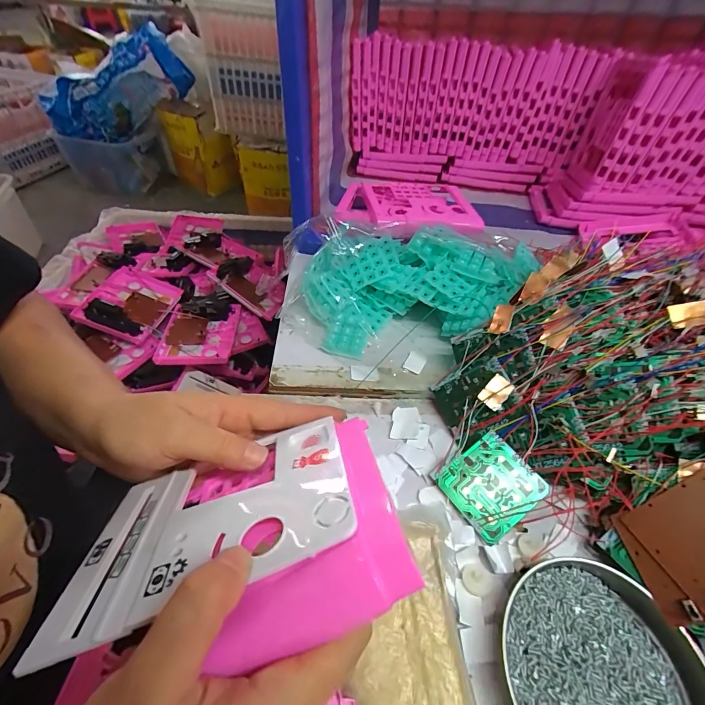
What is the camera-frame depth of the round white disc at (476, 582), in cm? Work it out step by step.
Opposite edges: (477, 562), (477, 596)
True span across the view ≈ 2.6 cm
Span in the image = 596 − 562 = 34 px
Focal length ≈ 360 px
Distance = focal length × true span / span in the image = 360 × 2.6 / 34 = 27.5 cm
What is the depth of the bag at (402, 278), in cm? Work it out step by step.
Opposite edges: (301, 277), (524, 283)
True span across the view ≈ 26.7 cm
Span in the image = √((524 − 301)² + (283 − 277)²) = 223 px
Distance = focal length × true span / span in the image = 360 × 26.7 / 223 = 43.1 cm
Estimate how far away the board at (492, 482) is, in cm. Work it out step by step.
Opposite edges: (458, 454), (520, 521)
True span across the view ≈ 8.1 cm
Span in the image = √((520 − 458)² + (521 − 454)²) = 91 px
Distance = focal length × true span / span in the image = 360 × 8.1 / 91 = 32.0 cm
